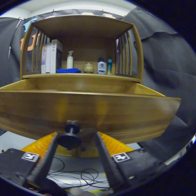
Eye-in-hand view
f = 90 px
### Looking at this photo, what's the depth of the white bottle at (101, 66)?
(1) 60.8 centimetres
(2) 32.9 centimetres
1

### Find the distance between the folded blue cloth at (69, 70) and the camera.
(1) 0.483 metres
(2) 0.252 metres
1

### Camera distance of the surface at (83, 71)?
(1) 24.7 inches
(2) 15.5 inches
1

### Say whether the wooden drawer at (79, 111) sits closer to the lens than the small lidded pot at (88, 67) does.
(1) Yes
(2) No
1

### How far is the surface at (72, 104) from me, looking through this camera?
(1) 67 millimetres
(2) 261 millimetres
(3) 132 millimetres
3

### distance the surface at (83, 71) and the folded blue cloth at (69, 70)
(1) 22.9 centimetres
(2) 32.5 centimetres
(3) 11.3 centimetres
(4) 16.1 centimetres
4

